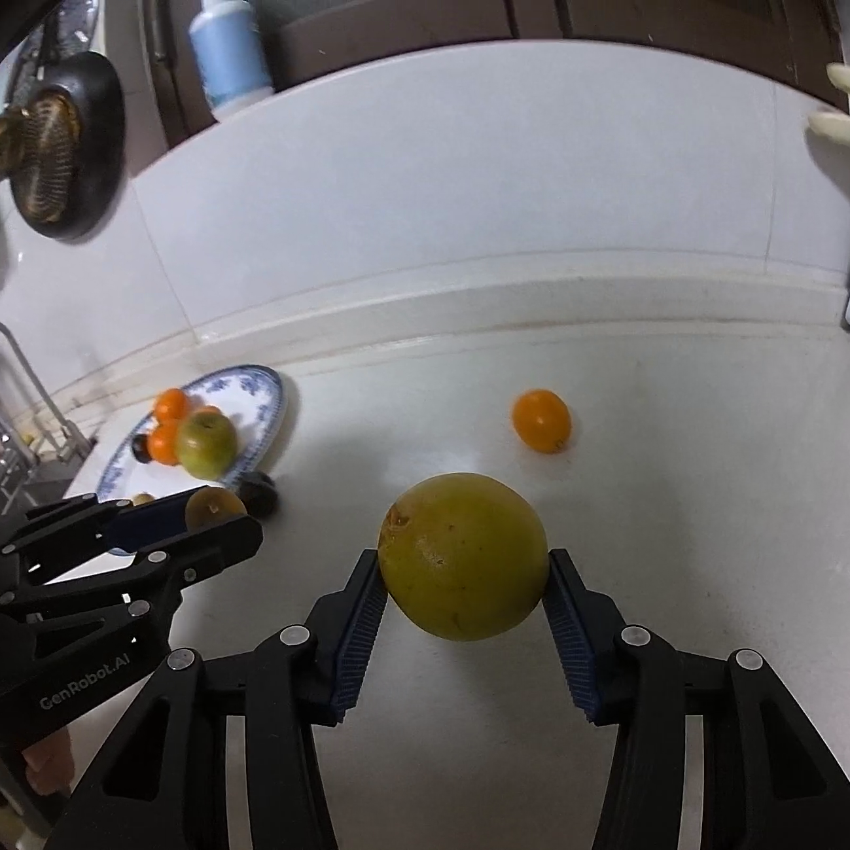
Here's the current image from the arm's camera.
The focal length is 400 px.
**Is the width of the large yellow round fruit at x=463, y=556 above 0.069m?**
no

